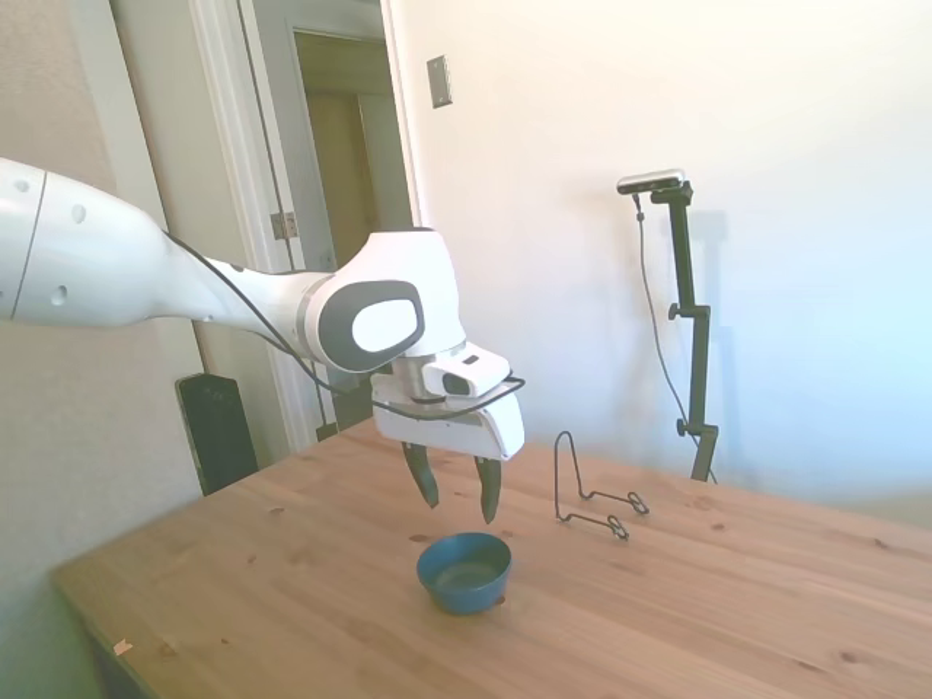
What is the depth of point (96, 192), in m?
0.403
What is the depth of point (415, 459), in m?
0.699
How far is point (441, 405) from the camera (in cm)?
62.3
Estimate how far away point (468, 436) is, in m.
0.621
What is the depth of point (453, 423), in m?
0.628
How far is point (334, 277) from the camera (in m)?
0.545
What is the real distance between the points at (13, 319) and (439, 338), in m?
0.346
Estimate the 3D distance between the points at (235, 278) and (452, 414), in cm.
26.2
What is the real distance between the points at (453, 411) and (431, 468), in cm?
12.2
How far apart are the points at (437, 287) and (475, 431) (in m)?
0.159
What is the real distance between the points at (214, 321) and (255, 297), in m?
0.046
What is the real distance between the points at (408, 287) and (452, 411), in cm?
15.3
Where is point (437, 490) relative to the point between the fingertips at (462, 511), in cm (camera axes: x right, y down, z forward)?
-3.1, -2.1, 2.4
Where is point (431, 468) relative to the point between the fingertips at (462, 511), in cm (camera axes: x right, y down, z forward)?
-3.8, -5.0, 1.3
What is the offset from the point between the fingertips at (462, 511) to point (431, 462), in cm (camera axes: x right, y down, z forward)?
-3.8, -5.8, 1.3
